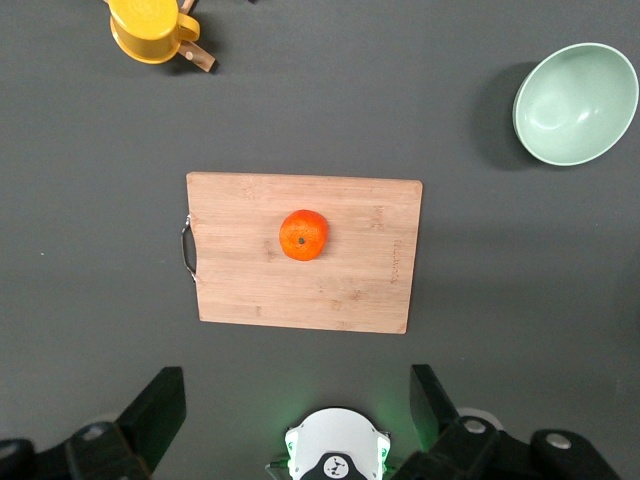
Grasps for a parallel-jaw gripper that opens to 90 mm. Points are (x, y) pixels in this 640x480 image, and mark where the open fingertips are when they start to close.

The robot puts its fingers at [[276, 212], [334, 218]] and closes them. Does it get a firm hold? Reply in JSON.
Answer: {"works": false, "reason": "slips"}

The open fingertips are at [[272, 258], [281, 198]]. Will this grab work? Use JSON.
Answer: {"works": false, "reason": "slips"}

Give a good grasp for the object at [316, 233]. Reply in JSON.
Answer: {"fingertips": [[275, 222], [332, 244]]}

